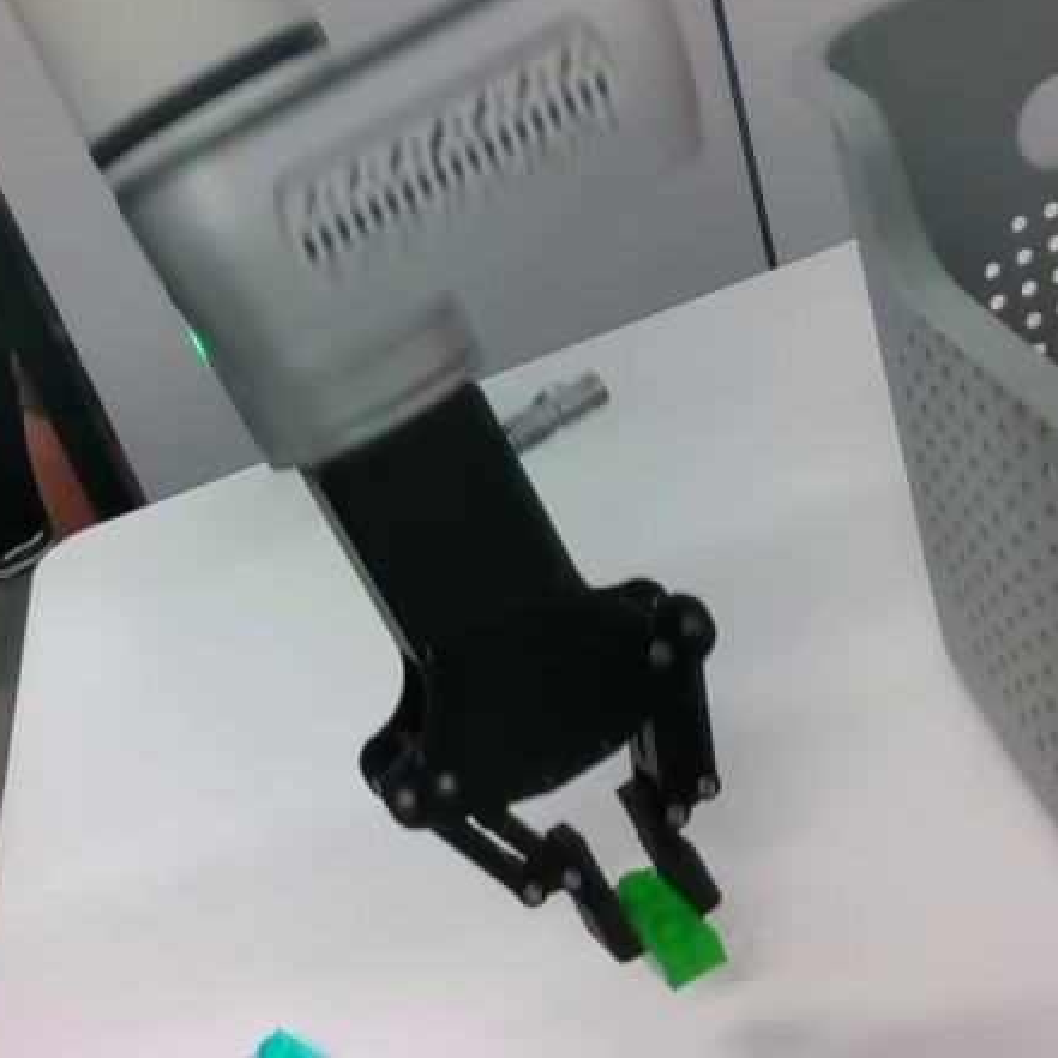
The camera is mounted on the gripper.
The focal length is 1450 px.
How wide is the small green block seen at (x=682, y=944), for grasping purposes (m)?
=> 0.014 m.
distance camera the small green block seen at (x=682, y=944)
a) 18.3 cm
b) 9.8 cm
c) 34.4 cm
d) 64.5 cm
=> c)
